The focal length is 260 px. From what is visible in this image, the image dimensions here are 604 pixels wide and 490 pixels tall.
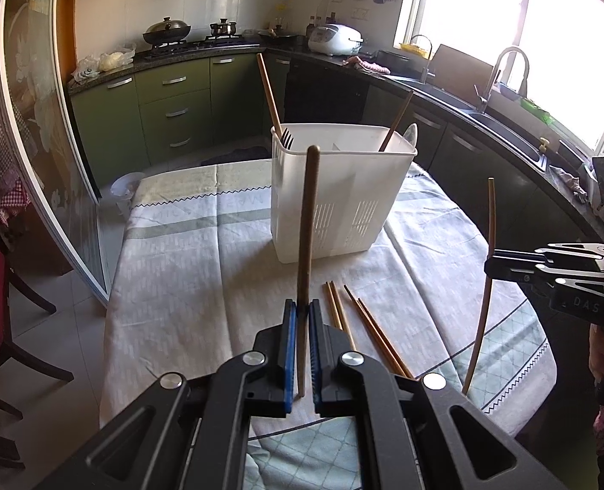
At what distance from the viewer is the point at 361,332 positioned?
0.272 m

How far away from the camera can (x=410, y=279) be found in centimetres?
33.0

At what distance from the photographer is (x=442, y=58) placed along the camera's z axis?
101.6cm

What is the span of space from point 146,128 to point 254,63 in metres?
0.794

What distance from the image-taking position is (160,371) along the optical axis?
214 millimetres

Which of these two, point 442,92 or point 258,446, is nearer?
point 258,446

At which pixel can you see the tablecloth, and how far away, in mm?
[200,263], 308 mm

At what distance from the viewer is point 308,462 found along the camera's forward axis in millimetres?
176

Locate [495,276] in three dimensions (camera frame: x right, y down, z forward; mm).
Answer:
(152, 25, 164)

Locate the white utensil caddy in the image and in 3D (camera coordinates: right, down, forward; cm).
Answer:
(337,203), at (3.6, -4.2, 26.4)

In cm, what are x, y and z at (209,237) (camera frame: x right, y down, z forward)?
(-12.4, -1.1, 33.8)

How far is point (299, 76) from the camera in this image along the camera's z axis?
126.7 cm

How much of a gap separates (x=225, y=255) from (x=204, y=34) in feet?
6.584

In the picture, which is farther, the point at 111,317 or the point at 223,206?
the point at 223,206

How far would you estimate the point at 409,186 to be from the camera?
48.3 centimetres

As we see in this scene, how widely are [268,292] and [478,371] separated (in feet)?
0.918

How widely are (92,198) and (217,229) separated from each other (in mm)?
1452

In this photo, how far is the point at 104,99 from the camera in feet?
3.171

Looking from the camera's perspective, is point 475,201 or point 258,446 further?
point 475,201
